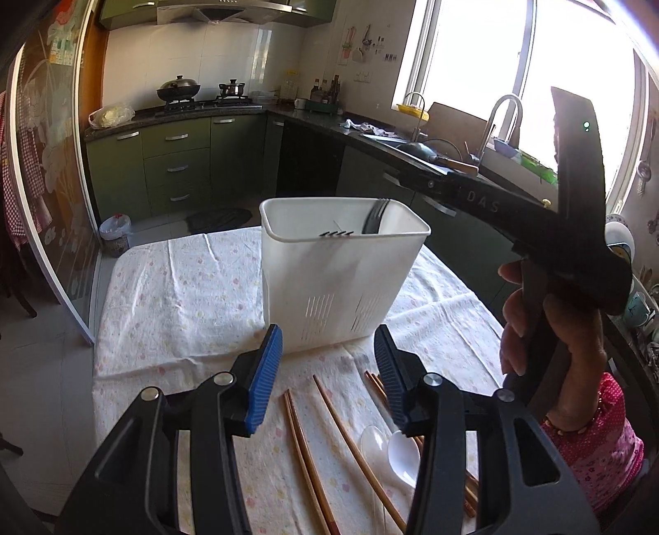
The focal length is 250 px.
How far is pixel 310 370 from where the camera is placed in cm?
26.1

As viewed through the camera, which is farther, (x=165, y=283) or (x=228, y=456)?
(x=165, y=283)

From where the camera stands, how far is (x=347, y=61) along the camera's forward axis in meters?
1.442

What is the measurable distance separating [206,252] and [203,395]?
1.157ft

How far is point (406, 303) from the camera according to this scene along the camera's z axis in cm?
36.9

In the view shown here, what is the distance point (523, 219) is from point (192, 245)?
0.435 meters

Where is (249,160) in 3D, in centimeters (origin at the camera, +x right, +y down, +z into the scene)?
(-57.0, -80.4, 168.2)

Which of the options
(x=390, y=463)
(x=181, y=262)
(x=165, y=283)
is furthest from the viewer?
(x=181, y=262)

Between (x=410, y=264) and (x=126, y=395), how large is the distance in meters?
0.330

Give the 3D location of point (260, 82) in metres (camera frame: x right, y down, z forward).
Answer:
(-0.596, -1.668, 1.752)

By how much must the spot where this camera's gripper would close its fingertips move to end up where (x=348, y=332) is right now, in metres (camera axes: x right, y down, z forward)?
(0.024, 0.036, 0.151)

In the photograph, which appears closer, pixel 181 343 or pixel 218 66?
pixel 181 343

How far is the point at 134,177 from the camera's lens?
1.219 m

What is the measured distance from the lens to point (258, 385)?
8.1cm

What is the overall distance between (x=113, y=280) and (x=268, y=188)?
162.9 centimetres

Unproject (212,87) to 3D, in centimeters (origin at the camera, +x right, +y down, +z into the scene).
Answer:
(-95.3, -151.8, 154.1)

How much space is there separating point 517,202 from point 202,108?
1.846 m

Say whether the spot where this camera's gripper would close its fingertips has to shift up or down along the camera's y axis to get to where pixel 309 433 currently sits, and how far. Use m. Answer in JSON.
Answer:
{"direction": "down", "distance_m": 0.124}

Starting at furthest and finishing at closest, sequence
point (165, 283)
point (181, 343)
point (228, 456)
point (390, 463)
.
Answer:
point (165, 283)
point (181, 343)
point (390, 463)
point (228, 456)

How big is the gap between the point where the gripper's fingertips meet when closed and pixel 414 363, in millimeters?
53

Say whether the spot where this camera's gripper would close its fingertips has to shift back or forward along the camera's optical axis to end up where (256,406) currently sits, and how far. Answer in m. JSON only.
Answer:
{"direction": "back", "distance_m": 0.056}

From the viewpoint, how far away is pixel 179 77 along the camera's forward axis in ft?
3.764

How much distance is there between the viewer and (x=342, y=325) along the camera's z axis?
0.266m

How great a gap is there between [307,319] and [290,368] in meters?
0.065

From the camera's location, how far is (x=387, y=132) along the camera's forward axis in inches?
46.09

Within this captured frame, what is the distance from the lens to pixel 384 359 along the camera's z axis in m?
0.102

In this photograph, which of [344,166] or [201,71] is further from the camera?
[201,71]
